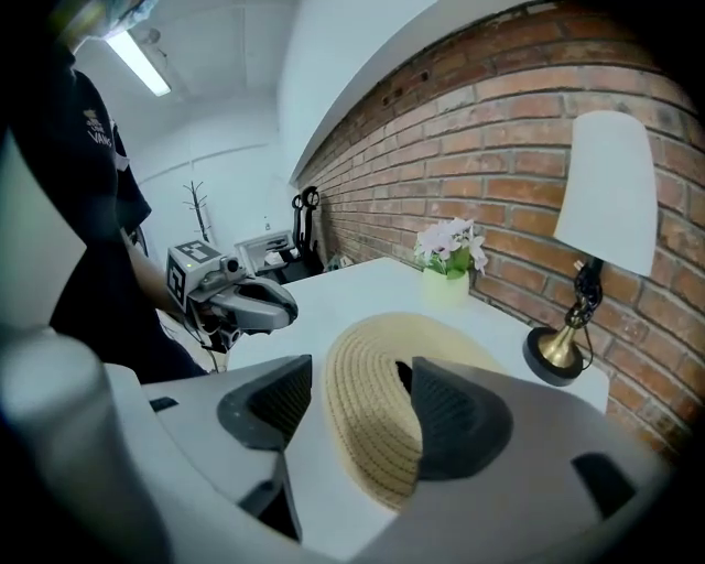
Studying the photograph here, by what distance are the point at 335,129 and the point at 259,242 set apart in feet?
5.785

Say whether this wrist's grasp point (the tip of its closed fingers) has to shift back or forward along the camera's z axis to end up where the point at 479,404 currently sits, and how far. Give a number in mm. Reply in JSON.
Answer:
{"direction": "back", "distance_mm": 63}

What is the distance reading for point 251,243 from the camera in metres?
2.028

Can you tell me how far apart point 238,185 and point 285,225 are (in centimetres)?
96.6

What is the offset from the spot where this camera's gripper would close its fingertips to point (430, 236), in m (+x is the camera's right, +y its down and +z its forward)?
(0.173, -0.146, 0.243)

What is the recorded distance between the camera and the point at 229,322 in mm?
174

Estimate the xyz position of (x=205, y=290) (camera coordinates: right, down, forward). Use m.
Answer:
(-0.187, 0.015, 0.166)

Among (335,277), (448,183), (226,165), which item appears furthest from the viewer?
(226,165)

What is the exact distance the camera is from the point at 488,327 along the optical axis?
11.78 inches

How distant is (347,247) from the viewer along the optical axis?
118.9cm

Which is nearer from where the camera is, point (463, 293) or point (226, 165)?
point (463, 293)

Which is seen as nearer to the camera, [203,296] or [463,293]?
[203,296]

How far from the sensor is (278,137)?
1.937m

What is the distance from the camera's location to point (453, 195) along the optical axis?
1.265 ft

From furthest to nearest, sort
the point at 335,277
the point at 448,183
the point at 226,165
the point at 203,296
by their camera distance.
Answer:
the point at 226,165, the point at 335,277, the point at 448,183, the point at 203,296

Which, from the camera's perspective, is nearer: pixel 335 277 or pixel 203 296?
pixel 203 296

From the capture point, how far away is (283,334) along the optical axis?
13.99 inches

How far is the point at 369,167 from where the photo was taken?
680mm

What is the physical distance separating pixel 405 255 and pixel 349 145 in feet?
2.220

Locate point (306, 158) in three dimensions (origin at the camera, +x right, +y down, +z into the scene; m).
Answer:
(-0.438, -1.070, 1.267)

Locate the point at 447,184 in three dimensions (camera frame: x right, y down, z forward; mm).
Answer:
(251, -256, 387)

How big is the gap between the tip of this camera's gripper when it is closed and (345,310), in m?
0.316

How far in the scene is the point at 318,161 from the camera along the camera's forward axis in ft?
4.109

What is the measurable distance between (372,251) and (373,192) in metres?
0.302

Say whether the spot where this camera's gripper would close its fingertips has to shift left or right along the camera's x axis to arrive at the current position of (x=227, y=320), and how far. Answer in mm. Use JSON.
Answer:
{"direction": "left", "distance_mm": 152}

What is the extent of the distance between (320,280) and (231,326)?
406 millimetres

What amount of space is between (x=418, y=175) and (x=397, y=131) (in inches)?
7.64
